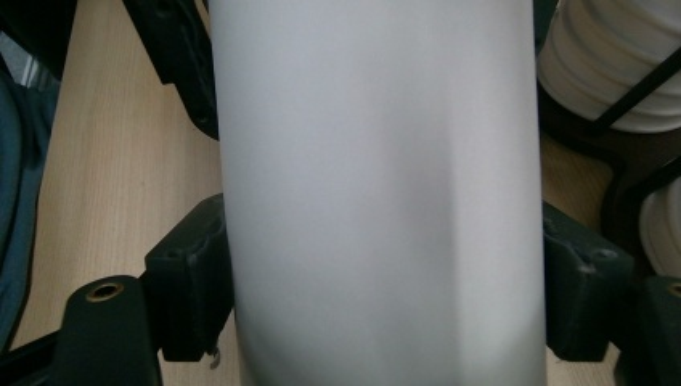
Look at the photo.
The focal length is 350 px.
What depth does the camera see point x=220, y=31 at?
6.8cm
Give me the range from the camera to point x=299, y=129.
6.0cm
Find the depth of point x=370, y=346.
6.1cm
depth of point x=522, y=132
6.6cm
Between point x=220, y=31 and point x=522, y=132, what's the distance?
6.1cm
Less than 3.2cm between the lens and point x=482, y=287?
no
